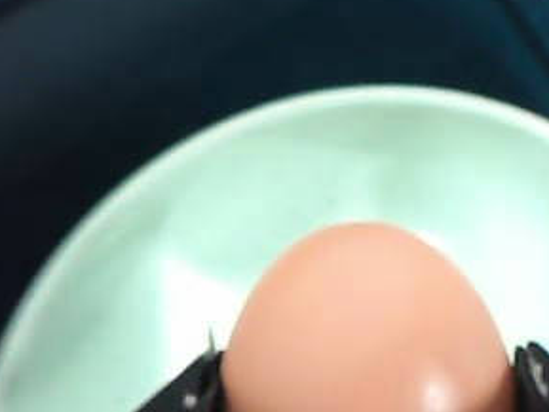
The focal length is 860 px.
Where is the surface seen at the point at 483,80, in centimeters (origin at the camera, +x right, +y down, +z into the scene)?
(5.1, -3.1, 20.7)

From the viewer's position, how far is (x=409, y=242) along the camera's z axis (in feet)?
0.389

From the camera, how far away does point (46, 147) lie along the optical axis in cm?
20.5

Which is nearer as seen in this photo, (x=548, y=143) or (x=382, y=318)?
(x=382, y=318)

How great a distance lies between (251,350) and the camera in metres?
0.116

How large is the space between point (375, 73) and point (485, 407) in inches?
4.45

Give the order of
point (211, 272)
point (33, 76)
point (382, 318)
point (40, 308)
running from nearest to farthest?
point (382, 318) → point (40, 308) → point (211, 272) → point (33, 76)

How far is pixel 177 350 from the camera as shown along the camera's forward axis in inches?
7.03

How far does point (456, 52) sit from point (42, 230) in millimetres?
106

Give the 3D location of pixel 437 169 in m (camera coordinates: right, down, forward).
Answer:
(0.032, -0.007, 0.166)

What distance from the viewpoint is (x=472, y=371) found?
4.34 inches

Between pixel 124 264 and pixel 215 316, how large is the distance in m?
0.030

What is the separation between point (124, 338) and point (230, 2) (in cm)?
8.6

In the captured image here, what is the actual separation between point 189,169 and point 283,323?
46 mm

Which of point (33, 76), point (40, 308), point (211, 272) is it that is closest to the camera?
point (40, 308)

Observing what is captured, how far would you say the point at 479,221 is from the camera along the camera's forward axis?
0.175 metres

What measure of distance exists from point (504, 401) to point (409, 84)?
10.9cm

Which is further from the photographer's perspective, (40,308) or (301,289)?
(40,308)

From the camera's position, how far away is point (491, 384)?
0.367 feet

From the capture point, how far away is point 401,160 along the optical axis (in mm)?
164

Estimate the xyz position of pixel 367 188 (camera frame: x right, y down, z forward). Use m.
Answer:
(0.019, -0.003, 0.172)

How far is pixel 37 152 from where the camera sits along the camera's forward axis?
0.673 ft

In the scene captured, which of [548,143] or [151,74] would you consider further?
[151,74]
